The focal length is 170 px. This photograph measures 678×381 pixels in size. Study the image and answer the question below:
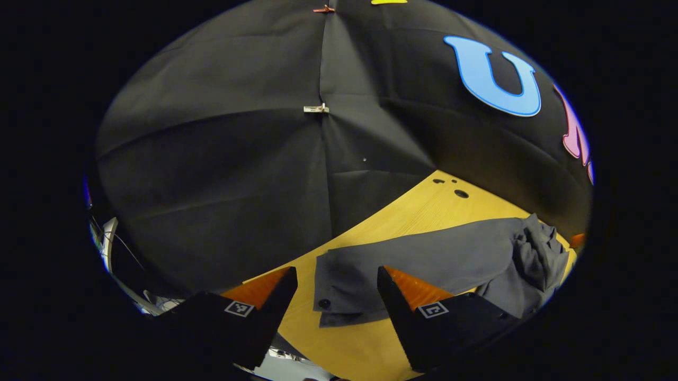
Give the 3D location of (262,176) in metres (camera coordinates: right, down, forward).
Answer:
(-0.259, -0.073, 0.528)

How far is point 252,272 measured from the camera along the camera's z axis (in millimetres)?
603

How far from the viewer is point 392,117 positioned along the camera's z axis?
22.15 inches

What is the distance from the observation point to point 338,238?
329 mm

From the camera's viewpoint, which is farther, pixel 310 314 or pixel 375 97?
pixel 375 97

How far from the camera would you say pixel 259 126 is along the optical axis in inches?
17.92

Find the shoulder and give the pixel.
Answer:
(535, 253)

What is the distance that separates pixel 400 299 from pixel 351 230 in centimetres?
25.5

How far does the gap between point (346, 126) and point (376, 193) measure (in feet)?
1.079

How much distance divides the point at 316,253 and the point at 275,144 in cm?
42.0

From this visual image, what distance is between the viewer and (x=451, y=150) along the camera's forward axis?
0.492 m

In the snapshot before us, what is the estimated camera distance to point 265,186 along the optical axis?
21.50 inches

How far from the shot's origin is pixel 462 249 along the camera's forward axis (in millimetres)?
263

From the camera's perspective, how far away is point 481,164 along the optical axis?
425mm

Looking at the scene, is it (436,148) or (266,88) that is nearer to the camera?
(266,88)

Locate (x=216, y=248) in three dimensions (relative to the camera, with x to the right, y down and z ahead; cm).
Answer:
(-46.7, 23.0, 49.2)

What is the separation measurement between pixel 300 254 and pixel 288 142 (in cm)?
54.6

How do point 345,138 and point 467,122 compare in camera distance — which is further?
point 345,138
